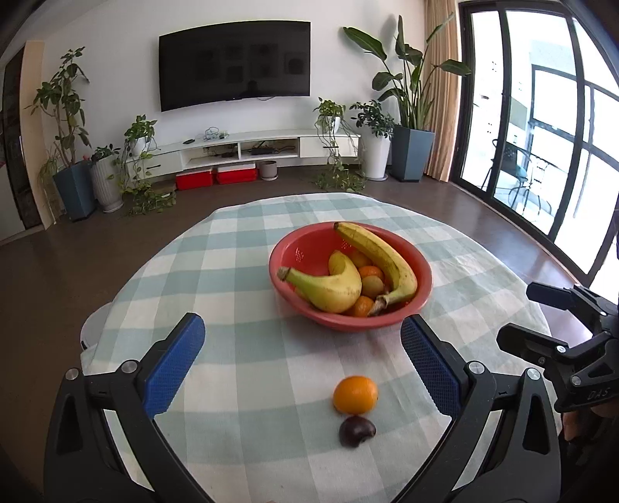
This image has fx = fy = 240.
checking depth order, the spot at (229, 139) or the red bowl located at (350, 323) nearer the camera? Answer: The red bowl located at (350, 323).
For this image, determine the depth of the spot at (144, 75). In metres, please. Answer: 1.353 m.
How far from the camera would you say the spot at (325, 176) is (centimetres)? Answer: 201.4 cm.
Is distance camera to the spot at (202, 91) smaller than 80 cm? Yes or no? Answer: No.
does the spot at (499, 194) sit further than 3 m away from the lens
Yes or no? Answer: No.
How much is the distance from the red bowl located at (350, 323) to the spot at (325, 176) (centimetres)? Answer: 194.5 cm.
